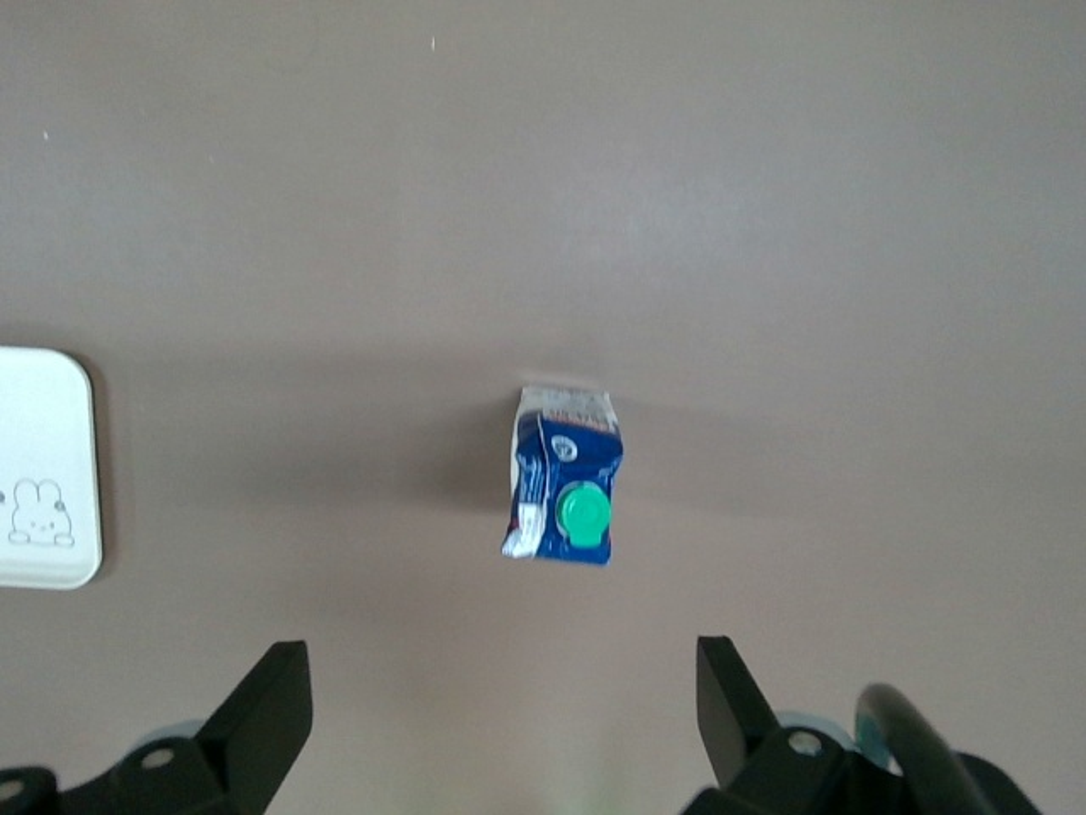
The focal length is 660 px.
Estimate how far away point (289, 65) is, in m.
0.521
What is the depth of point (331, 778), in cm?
64.9
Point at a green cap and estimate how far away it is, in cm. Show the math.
Position in the image: (582, 501)
Endpoints: (584, 483), (584, 547)
Size in pixels = 547 − 483 = 64 px
Actual size ≈ 3.9 cm
Distance = focal length × actual size ÷ size in pixels = 660 × 3.9 ÷ 64 = 40.2 cm
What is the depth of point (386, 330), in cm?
56.2
